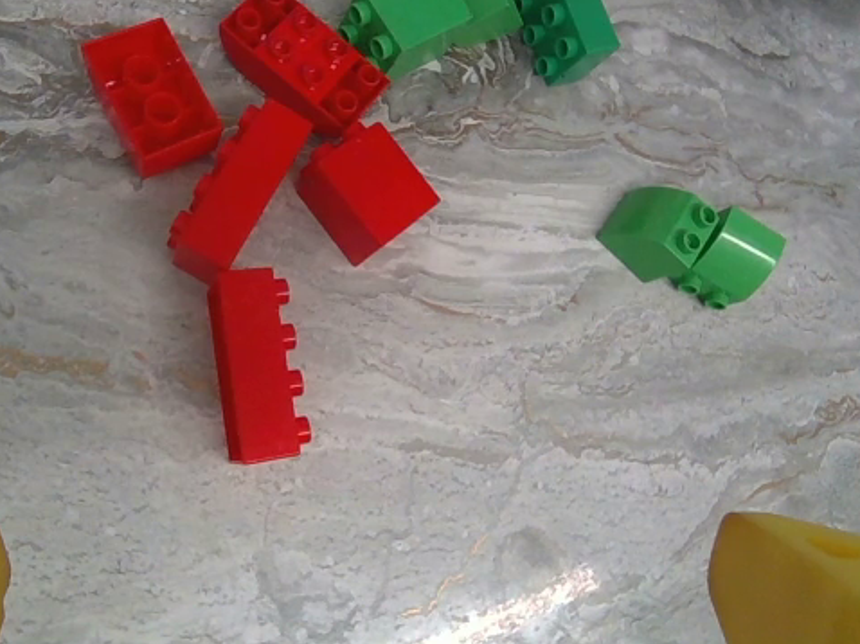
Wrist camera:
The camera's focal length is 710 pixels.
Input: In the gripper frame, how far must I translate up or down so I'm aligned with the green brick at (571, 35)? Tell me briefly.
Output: Shift 41mm up.
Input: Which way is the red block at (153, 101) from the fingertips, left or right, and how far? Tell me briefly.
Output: Maybe 71mm left.
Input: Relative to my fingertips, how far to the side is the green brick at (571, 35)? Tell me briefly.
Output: Roughly 94mm right for the green brick at (571, 35).
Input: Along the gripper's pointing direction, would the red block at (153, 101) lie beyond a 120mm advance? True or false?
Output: True
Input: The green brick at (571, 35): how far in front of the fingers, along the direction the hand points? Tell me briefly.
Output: That'd be 256mm.
